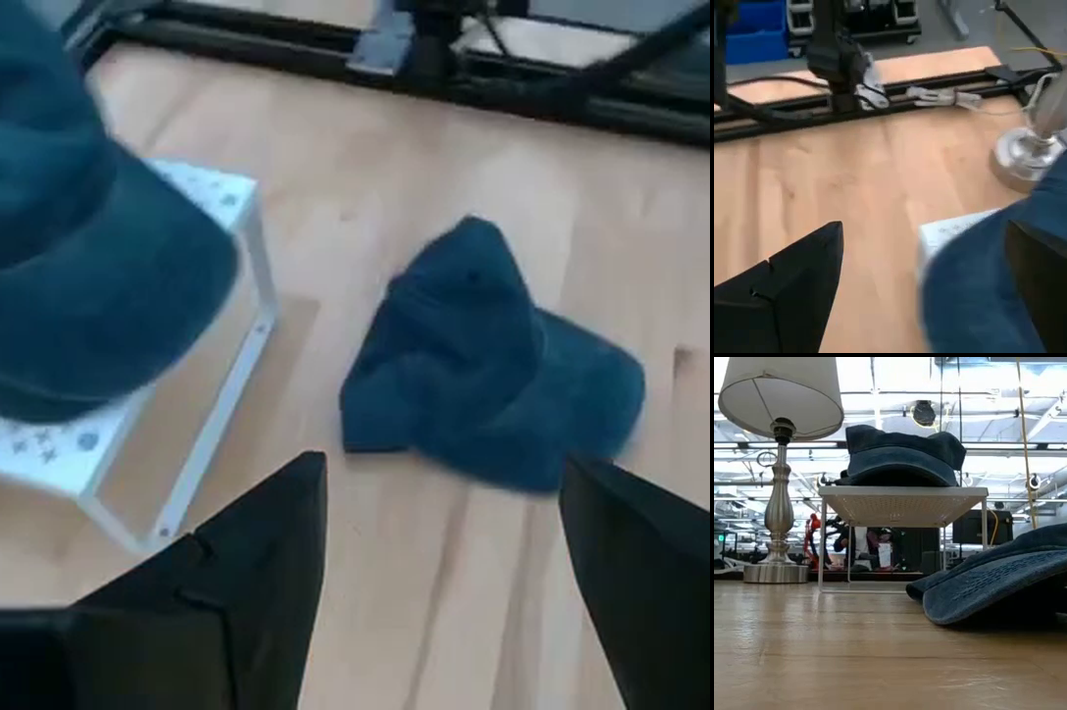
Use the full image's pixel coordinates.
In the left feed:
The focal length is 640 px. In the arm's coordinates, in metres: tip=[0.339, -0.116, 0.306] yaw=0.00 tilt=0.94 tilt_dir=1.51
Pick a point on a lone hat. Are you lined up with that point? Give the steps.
Lone hat: pixel (485, 366)
Spot straight below the gripper: (359, 693)
Gap right in the picture ≈ 0.081 m
Gap up in the picture ≈ 0.195 m
Picture right, in the arm's axes = (cos(yaw), sin(yaw)) = (cos(0.00), sin(0.00)) = (1.000, 0.000)
Picture up, in the arm's axes = (-sin(yaw), cos(yaw)) = (0.000, 1.000)
Move = gap right × picture right + gap up × picture up = 0.081 × (1.000, 0.000) + 0.195 × (0.000, 1.000) = (0.081, 0.195) m
Goal = tip + move = (0.339, -0.116) + (0.081, 0.195) = (0.420, 0.079) m
Distance to move = √(0.081² + 0.195²) = 0.211 m
Lined up (within 0.02 m)? 0.211 ≥ 0.02, so no
